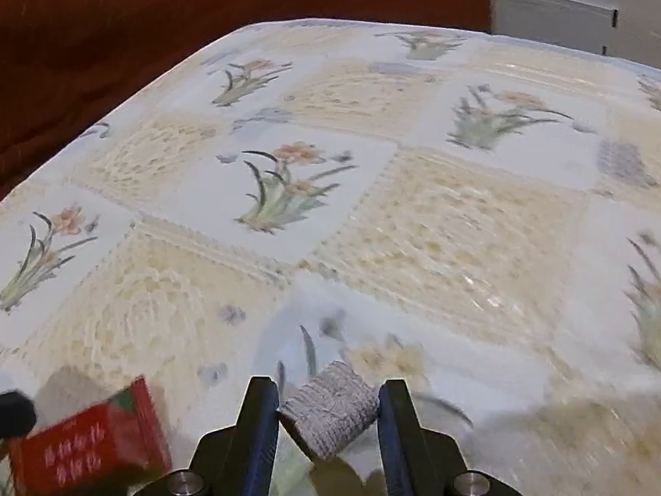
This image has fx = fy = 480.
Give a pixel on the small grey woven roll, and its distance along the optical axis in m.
x=330, y=419, 0.116 m
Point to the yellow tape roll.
I can't tell, because I don't see any yellow tape roll.
